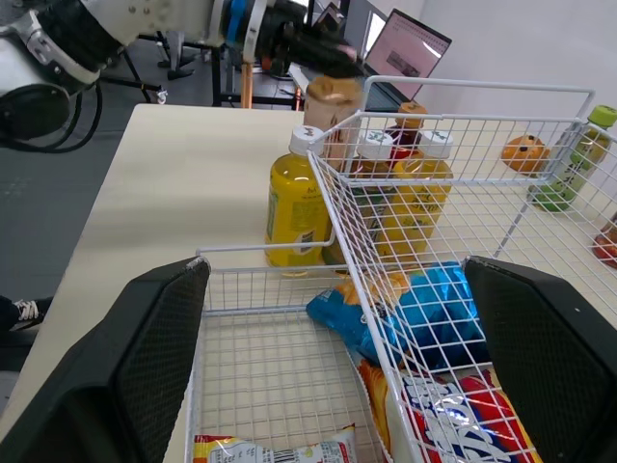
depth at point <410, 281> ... 27.0 cm
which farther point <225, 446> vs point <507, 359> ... point <225, 446>
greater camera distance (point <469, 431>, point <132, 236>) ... point <132, 236>
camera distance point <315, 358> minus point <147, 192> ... -15.3 cm
